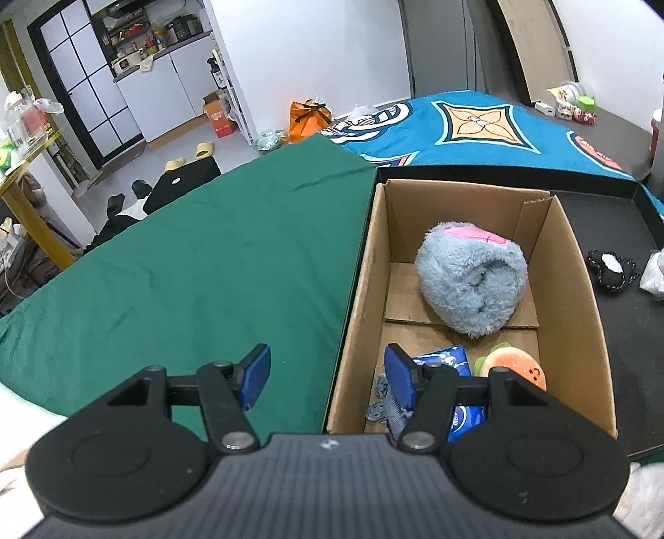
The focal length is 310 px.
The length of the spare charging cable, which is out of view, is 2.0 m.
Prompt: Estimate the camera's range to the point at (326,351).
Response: The camera is separated from the point at (326,351) by 11.0 inches.

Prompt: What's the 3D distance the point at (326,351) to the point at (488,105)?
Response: The point at (488,105) lies at a distance from the point at (326,351) of about 23.3 inches.

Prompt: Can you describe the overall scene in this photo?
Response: A black gripper with blue tips is in front of an open cardboard box containing a fluffy grey-blue item, an orange round toy and a blue packet. The box sits beside a large green surface, with a blue patterned cloth behind it. In the background is a room with white cabinets, a gridded door and various household items.

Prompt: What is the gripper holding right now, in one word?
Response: Nothing

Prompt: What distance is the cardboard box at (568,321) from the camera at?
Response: The depth of the cardboard box at (568,321) is 6.5 inches.

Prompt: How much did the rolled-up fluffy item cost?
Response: I can't tell its price from a photo.

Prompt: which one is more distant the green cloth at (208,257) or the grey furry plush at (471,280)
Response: Comparing how far the green cloth at (208,257) and the grey furry plush at (471,280) are from the camera, the farther is the green cloth.

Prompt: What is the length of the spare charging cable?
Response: 2.0 m

